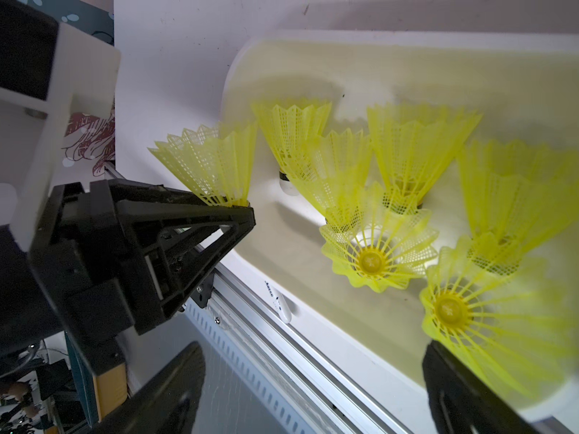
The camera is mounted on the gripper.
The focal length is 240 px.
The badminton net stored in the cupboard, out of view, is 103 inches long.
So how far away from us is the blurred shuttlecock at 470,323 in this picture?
13.3 cm
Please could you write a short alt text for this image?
Black robot gripper beside a white tub of neon yellow shuttlecocks.
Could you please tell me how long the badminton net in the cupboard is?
The badminton net in the cupboard is 103 inches long.
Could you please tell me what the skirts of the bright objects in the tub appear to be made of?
Thin, perforated plastic
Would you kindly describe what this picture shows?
A black gripper is next to a yellow shuttlecock at the edge of a pale tub that holds several more shuttlecocks, with metal rails and a cluttered area nearby.
